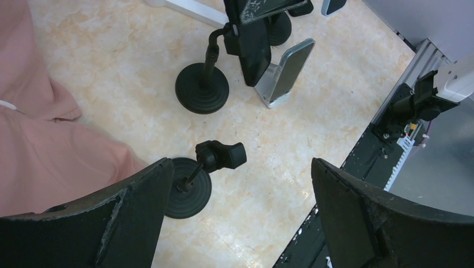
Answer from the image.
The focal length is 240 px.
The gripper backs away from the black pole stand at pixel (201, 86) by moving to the right.
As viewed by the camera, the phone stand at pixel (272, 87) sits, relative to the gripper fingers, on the right.
